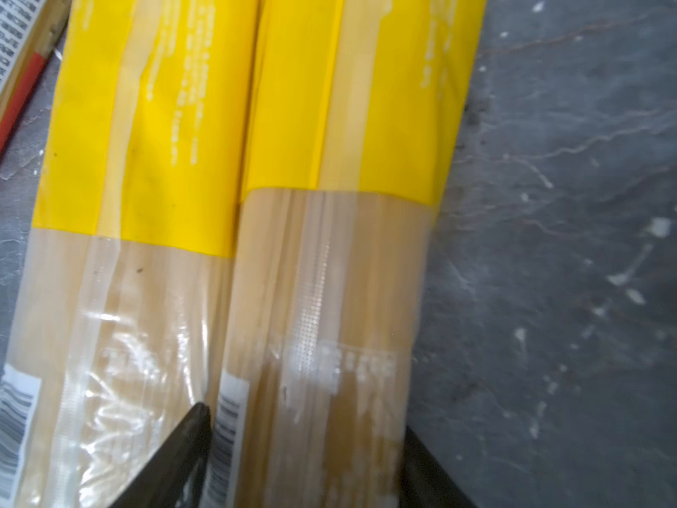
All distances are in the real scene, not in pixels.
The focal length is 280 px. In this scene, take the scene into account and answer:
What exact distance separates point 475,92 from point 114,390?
15.0 centimetres

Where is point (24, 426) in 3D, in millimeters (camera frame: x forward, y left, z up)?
(77, 101, -52)

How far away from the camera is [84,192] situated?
0.281 ft

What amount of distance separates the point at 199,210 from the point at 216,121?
28mm

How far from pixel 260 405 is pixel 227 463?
1.7 centimetres

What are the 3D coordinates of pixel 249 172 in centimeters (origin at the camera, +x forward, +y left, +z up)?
(8.3, 2.8, 2.3)

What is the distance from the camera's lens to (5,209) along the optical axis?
121mm

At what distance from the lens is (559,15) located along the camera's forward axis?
106 mm

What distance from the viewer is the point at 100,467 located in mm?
75

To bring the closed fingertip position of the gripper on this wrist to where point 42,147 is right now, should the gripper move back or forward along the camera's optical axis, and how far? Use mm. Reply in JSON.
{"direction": "forward", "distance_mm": 29}

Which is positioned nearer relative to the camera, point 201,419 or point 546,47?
point 201,419

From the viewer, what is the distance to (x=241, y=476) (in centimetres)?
6.9

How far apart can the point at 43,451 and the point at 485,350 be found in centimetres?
14.3

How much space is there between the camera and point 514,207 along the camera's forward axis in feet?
0.337

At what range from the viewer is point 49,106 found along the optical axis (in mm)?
123

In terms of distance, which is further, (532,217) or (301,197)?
(532,217)

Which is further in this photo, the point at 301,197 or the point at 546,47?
the point at 546,47

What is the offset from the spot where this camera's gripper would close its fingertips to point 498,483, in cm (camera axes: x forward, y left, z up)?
(0.4, -6.4, -1.6)

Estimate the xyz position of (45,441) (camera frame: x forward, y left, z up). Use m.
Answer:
(0.076, 0.091, -0.055)

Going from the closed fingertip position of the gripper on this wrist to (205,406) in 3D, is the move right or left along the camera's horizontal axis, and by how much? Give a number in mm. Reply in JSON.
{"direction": "left", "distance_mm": 25}

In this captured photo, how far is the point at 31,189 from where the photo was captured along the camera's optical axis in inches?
4.74

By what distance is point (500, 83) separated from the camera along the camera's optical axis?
10.6cm

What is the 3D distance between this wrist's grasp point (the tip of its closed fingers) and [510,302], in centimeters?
7.9

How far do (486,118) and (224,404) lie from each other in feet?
0.389

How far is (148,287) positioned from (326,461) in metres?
0.070
